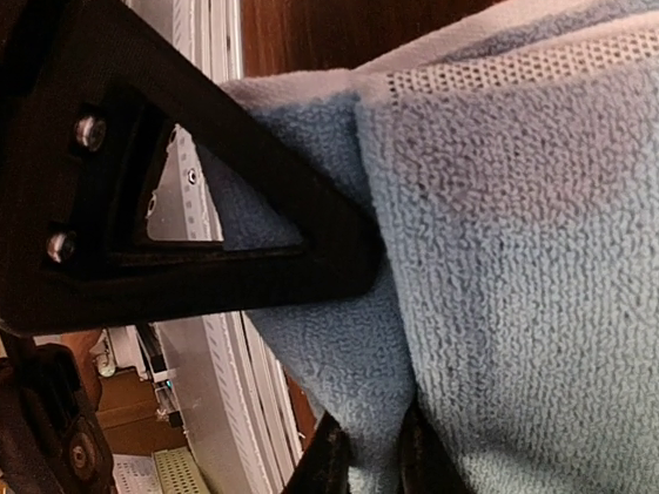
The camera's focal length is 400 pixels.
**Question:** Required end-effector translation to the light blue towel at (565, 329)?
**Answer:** Right: 34mm, up: 41mm, back: 12mm

